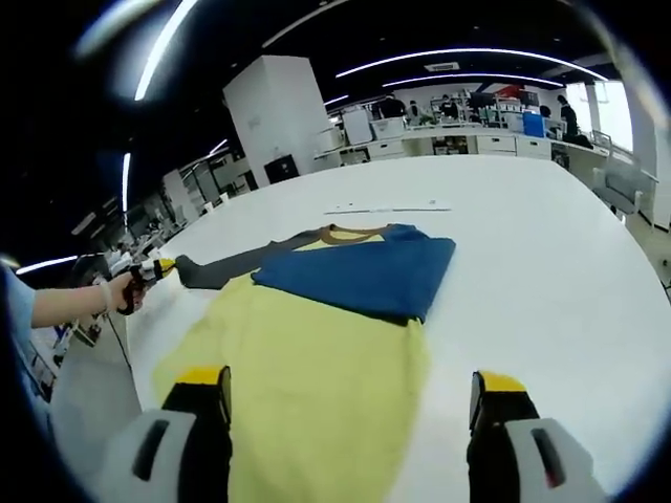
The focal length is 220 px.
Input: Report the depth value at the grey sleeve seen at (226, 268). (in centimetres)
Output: 42.4 cm
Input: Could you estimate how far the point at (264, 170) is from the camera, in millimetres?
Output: 2791 mm
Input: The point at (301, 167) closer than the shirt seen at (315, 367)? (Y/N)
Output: N
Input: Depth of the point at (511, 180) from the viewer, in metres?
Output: 0.417 m
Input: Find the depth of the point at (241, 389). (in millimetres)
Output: 177 mm
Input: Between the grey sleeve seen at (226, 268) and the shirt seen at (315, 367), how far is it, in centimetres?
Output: 34.2 cm
